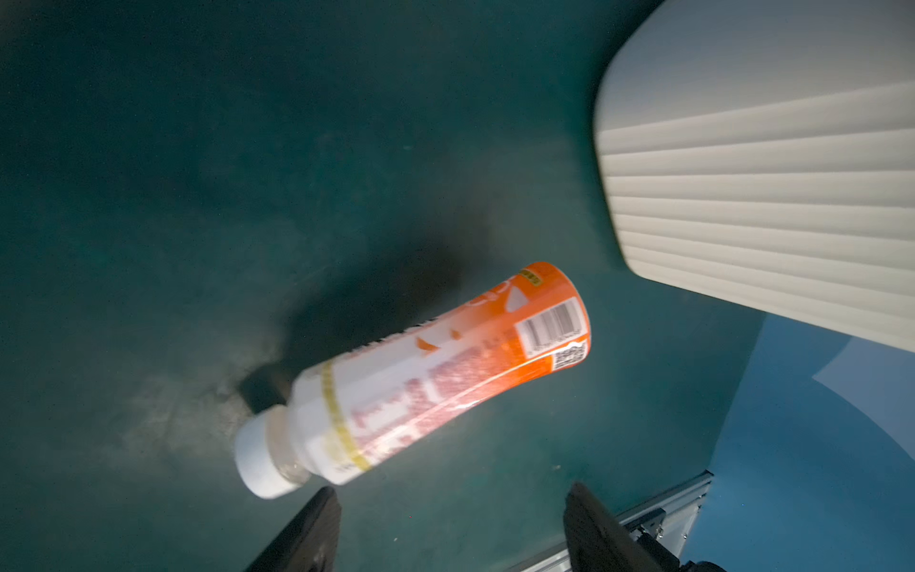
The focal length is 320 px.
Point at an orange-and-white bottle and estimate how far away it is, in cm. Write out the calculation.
Location: (379, 396)
Edges: (238, 470), (579, 295)
Span in pixels = sqrt((579 - 238)**2 + (470 - 295)**2) = 383 px
Actual span ~ 18.5 cm
Distance from the camera = focal length * actual span / span in pixels = 320 * 18.5 / 383 = 15.5 cm
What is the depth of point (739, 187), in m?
0.179
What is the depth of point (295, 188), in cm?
16.3
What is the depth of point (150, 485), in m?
0.167
